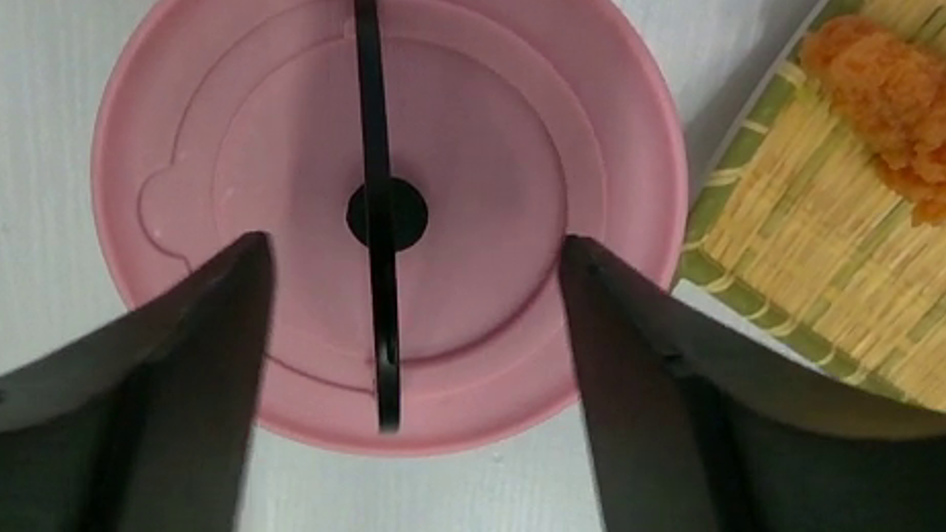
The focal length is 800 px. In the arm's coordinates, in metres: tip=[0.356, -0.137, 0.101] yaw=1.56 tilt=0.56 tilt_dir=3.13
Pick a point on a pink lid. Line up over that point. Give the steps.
Pink lid: pixel (533, 115)
Where the gripper would land: (424, 213)
Error right in the picture ~ 0.023 m
Error up in the picture ~ 0.021 m
Picture right, in the arm's axes = (cos(yaw), sin(yaw)) = (cos(1.56), sin(1.56)) = (0.011, 1.000)
Picture up, in the arm's axes = (-sin(yaw), cos(yaw)) = (-1.000, 0.011)
Move = error right * picture right + error up * picture up = 0.023 * (0.011, 1.000) + 0.021 * (-1.000, 0.011) = (-0.021, 0.023) m
Target = tip + move = (0.356, -0.137) + (-0.021, 0.023) = (0.335, -0.114) m
Length of the move = sqrt((-0.021)**2 + 0.023**2) = 0.031 m
Lined up to begin with (within 0.02 m)? 0.031 >= 0.02, so no
